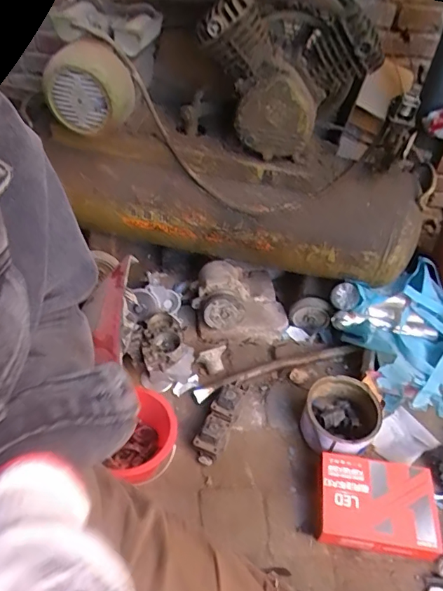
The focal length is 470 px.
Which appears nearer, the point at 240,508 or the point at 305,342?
the point at 240,508

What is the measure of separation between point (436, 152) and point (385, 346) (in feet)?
1.371

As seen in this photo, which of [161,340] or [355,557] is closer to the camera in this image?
[355,557]

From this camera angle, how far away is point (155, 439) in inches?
37.30

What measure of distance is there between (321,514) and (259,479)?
0.425ft

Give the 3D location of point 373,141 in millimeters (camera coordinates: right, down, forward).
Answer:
(348, -351, 1070)

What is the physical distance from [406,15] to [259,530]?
1.039 metres

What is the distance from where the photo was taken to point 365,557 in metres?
0.844

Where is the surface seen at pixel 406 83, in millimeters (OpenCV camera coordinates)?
(408, -466, 1032)

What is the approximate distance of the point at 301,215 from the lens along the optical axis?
0.999 metres

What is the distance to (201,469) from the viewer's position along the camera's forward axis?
93.9 cm

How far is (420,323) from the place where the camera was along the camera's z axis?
114.6cm

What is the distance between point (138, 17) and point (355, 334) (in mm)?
794

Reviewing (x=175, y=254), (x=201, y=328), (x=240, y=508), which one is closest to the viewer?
(x=240, y=508)

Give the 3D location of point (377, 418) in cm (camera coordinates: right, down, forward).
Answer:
(31.9, 25.2, 96.1)

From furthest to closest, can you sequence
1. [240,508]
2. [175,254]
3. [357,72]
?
[175,254]
[240,508]
[357,72]

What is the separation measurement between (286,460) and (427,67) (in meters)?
0.876

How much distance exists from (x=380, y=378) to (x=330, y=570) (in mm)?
399

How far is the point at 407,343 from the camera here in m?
1.118

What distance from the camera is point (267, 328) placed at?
3.812 ft

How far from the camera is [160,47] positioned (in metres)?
1.035

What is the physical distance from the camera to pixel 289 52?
838 mm

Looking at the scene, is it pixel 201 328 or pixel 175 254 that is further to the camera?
pixel 175 254
